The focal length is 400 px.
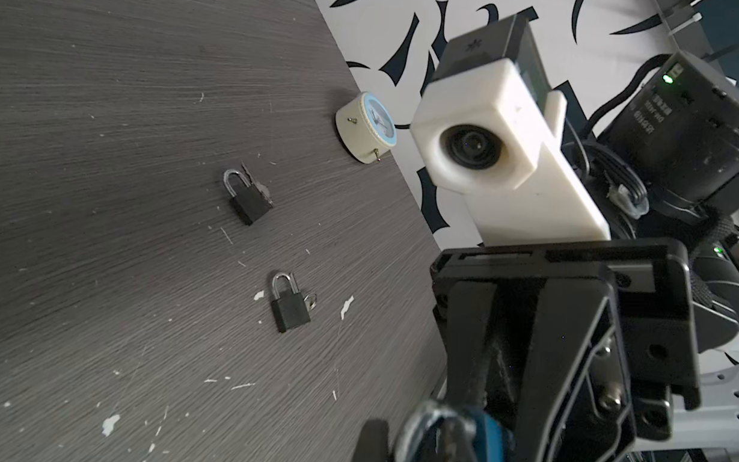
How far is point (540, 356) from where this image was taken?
0.123 metres

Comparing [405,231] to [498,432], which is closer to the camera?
[498,432]

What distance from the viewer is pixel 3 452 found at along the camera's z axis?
0.734ft

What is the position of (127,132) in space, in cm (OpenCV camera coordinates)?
(-18.9, -7.4, 33.7)

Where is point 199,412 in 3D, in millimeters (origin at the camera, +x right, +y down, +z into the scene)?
(-116, 118, 299)

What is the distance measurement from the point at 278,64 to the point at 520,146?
1.590 feet

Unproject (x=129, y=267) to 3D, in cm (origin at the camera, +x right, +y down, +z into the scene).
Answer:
(-16.4, 2.3, 30.0)

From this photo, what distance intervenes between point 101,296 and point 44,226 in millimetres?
51

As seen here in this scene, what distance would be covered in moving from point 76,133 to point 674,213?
1.247 feet

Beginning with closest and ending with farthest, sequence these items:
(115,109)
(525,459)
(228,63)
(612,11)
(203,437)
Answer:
(525,459) → (203,437) → (115,109) → (228,63) → (612,11)

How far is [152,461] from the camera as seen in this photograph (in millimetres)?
267

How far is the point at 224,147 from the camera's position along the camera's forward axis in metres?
0.409

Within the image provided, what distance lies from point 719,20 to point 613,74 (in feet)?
0.440

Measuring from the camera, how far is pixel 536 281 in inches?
5.61

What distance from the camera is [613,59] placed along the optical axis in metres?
0.554

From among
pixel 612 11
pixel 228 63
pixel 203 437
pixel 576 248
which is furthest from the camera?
pixel 612 11

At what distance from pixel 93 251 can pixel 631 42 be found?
26.31 inches

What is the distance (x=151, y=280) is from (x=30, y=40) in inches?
7.10

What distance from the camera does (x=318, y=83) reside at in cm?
59.2

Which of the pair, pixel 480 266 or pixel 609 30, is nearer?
pixel 480 266

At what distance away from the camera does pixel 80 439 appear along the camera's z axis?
0.247 m

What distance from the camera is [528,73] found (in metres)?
0.119
